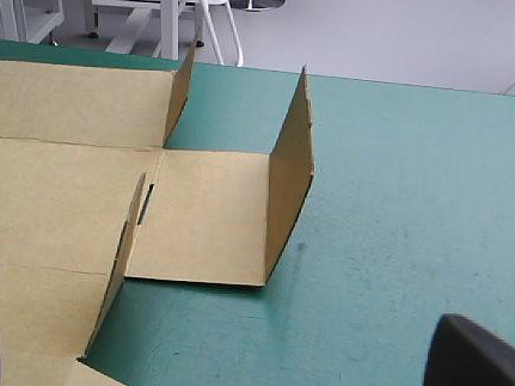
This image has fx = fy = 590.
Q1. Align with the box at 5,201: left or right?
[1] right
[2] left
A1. [2]

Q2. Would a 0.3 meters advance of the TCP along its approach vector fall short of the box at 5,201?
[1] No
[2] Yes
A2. [2]

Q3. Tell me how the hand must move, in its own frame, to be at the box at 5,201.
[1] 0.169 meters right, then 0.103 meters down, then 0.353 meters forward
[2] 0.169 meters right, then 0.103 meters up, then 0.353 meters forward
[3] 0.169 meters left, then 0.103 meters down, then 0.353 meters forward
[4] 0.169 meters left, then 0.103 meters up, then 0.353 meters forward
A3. [3]

